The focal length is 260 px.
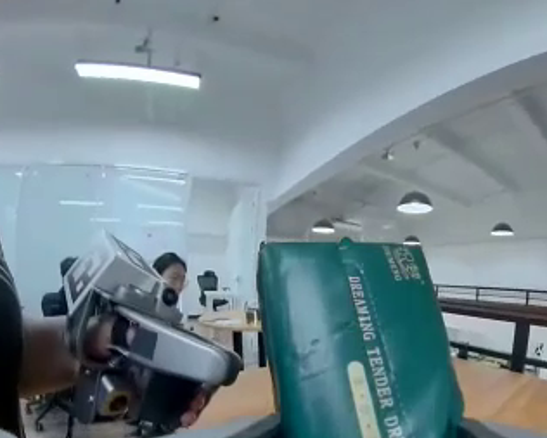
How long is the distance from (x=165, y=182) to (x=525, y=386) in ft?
14.65

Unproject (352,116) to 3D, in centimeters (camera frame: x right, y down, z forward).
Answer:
(71.0, -102.7, 251.7)

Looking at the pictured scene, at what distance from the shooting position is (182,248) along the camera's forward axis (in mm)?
3993

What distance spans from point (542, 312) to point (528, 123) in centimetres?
431.8

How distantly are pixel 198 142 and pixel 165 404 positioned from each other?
4.44 metres

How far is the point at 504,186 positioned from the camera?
4.94 meters

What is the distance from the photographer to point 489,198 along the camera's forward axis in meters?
5.63

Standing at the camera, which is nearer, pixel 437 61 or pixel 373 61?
pixel 437 61

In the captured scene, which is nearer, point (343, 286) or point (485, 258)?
point (343, 286)

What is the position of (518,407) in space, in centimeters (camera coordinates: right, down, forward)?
(64.4, 49.7, 37.4)

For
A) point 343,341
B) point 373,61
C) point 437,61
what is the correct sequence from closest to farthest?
point 343,341, point 437,61, point 373,61

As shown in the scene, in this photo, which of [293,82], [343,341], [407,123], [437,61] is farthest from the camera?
[293,82]

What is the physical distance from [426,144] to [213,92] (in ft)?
12.13

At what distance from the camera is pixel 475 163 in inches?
175.93

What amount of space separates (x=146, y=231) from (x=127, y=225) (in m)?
0.28

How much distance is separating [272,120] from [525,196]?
21.236ft

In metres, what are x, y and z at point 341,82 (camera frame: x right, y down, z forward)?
(0.679, -1.586, 2.907)

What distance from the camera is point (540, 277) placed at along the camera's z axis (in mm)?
4334

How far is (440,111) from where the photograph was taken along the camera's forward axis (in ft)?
5.26

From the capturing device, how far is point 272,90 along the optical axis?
13.675 ft

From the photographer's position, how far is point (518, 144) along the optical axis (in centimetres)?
359.0

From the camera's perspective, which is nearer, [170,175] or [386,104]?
[386,104]

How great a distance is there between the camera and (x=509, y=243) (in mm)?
5395
